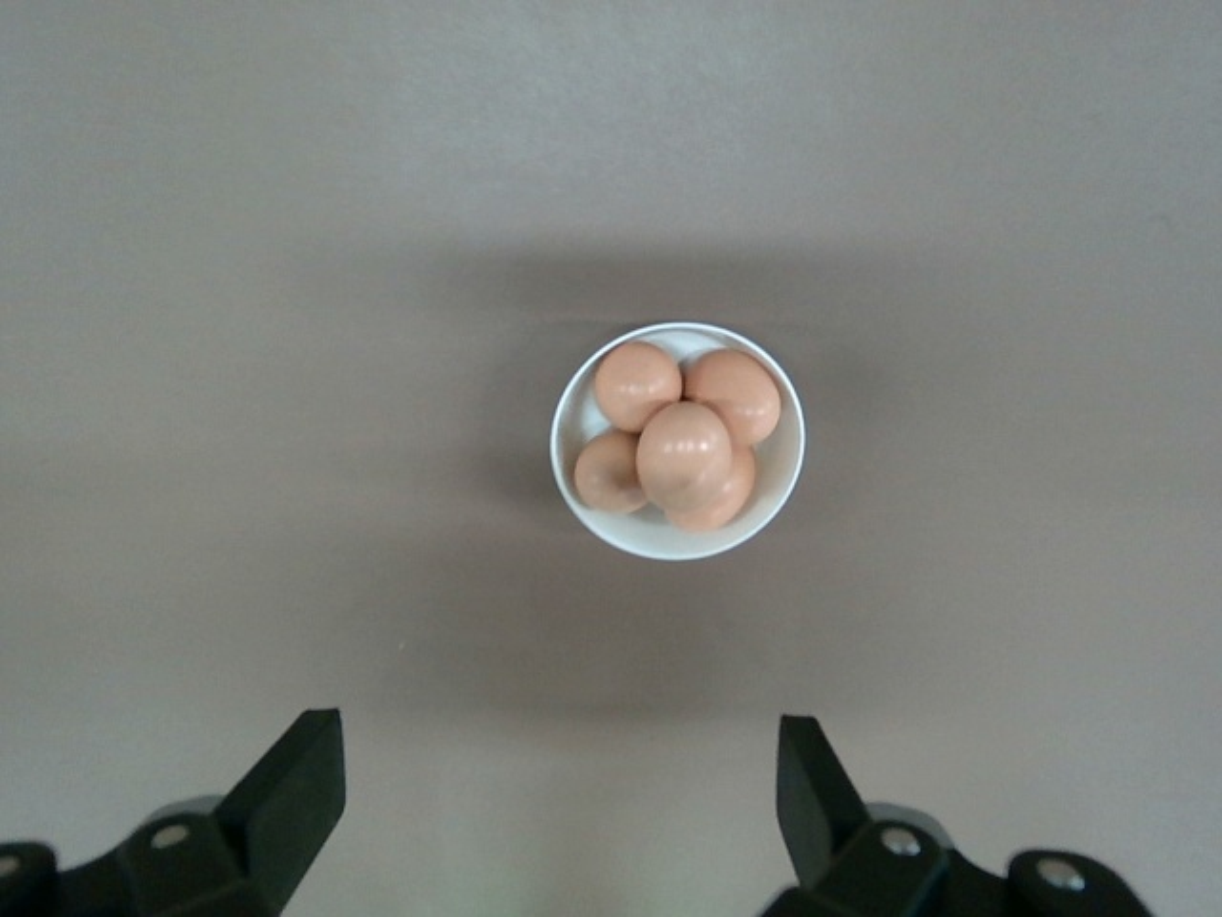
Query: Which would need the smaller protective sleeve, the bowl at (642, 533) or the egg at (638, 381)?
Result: the egg
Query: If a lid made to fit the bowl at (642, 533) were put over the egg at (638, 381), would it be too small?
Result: no
